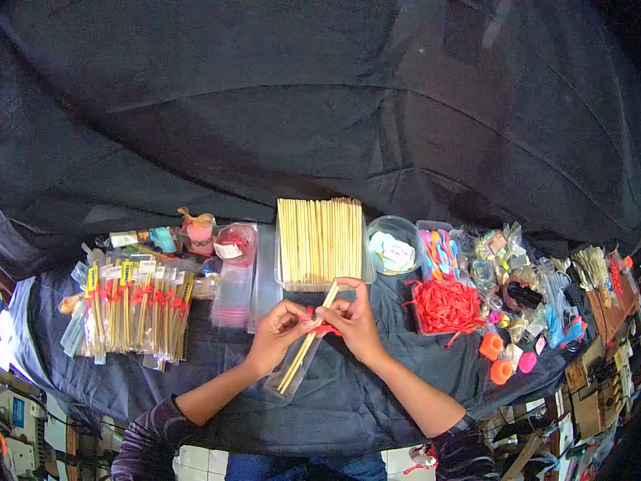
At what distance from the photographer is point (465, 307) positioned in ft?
1.466

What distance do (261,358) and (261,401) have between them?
0.307 feet

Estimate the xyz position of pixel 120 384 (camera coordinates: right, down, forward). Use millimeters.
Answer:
(-367, 274, 287)

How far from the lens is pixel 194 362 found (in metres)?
0.364

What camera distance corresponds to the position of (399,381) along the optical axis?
12.39 inches

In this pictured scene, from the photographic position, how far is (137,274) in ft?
1.342

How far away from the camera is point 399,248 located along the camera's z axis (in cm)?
55.4

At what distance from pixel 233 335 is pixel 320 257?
23.6 centimetres

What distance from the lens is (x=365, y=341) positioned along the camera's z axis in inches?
13.11

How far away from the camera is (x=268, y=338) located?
0.330 m

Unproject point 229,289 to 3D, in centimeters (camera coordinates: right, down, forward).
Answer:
(-18.2, 10.0, 47.1)

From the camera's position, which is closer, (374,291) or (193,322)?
(193,322)

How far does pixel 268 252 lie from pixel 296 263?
0.081 meters

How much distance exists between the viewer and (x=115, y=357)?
0.320 metres

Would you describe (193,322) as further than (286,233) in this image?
No

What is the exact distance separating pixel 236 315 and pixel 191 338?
102mm

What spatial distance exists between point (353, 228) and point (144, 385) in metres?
0.540

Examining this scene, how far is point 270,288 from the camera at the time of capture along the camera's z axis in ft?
1.656

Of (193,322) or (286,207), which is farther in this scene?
(286,207)

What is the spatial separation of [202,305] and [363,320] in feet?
1.009

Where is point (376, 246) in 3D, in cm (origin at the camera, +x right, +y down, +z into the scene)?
(12.7, 1.3, 55.0)
